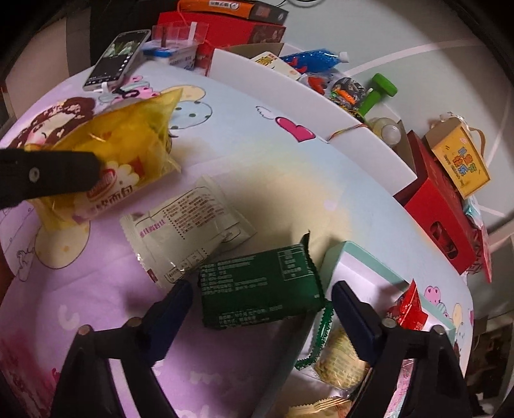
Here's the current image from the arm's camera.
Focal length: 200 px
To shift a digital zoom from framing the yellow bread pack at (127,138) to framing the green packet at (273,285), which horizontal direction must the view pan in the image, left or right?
right

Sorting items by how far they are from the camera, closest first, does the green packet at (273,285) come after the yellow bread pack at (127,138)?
yes

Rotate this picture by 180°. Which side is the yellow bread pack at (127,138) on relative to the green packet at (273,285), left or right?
right

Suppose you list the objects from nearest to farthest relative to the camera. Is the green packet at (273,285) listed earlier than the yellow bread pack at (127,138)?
no

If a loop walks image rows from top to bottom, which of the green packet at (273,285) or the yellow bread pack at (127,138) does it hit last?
the green packet

